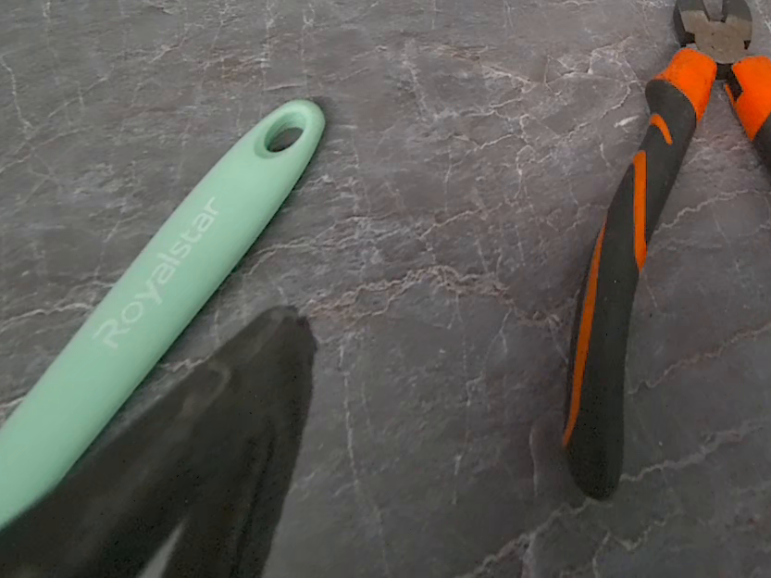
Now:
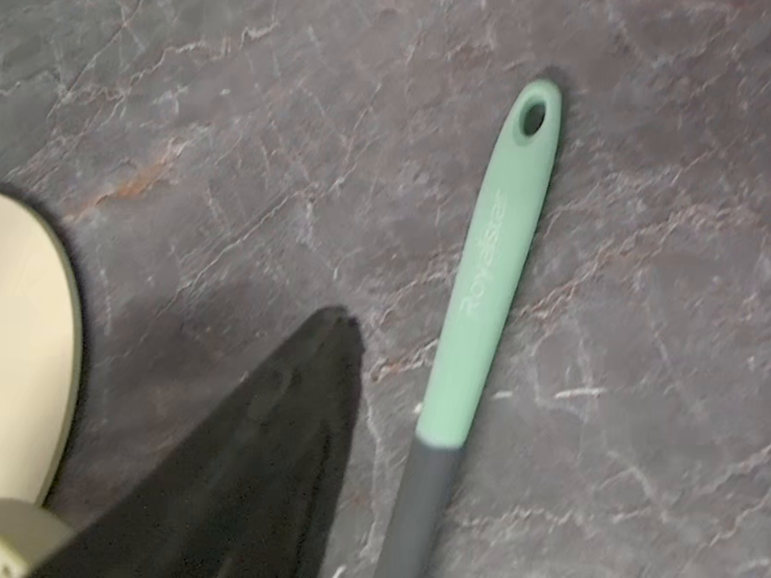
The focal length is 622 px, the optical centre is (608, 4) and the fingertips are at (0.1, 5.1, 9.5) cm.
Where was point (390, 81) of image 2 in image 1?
[121, 75]
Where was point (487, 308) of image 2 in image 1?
[134, 341]
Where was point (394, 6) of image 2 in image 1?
[164, 5]
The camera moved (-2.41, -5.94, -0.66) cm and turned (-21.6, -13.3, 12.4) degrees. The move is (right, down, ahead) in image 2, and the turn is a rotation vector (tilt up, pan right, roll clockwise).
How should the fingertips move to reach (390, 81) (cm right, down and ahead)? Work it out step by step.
In image 1: (121, 75)
Lens distortion: small
Without the rotation = (121, 75) rotated by (21.6, 13.3, -12.4) degrees = (319, -79)
Disparity in y = -79 - 81 = -160 px
Pixels from centre = -79 - 4 = -83 px
Depth = (focal length · move down - pixels from centre · move ahead) / disparity = (622 · (-5.94) - (-83) · (-0.66)) / (-160) = (-3694.68 - 54.78) / (-160) = -3749.46 / (-160) = 23.4 cm
Right of the camera ≈ -8.2 cm
Down from the camera ≈ 2.7 cm
Offset = (right, down, depth) - fingertips = (-8.2, 2.7, 23.4) - (0.1, 5.1, 9.5) = (-8.3, -2.4, 13.9) cm
Between the fingers? no
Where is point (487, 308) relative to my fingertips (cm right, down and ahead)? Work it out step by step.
In image 1: (134, 341)
Lens distortion: small
Without the rotation = (134, 341) rotated by (21.6, 13.3, -12.4) degrees = (412, 116)
Disparity in y = 116 - 308 = -192 px
Pixels from centre = 116 - 4 = 112 px
Depth = (focal length · move down - pixels from centre · move ahead) / disparity = (622 · (-5.94) - 112 · (-0.66)) / (-192) = (-3694.68 - (-73.92)) / (-192) = -3620.76 / (-192) = 18.9 cm
Right of the camera ≈ -3.7 cm
Down from the camera ≈ 8.6 cm
Offset = (right, down, depth) - fingertips = (-3.7, 8.6, 18.9) - (0.1, 5.1, 9.5) = (-3.8, 3.5, 9.4) cm
Between the fingers? no
